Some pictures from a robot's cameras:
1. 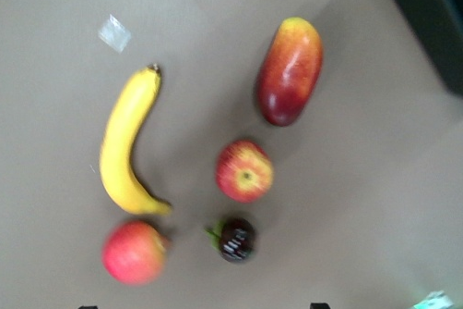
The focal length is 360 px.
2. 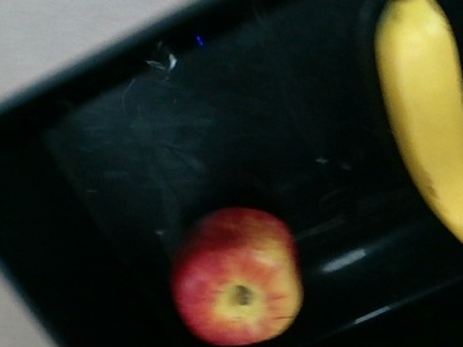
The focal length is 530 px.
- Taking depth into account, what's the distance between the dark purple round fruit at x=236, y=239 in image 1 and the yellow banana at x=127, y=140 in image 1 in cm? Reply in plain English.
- approx 18.6 centimeters
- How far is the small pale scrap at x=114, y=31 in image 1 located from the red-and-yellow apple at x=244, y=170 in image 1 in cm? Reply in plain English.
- My estimate is 21.5 centimeters.
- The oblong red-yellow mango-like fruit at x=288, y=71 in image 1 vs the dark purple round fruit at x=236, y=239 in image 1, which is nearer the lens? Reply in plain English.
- The oblong red-yellow mango-like fruit is closest.
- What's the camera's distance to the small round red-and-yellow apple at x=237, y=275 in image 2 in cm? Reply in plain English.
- 26.4 centimeters.
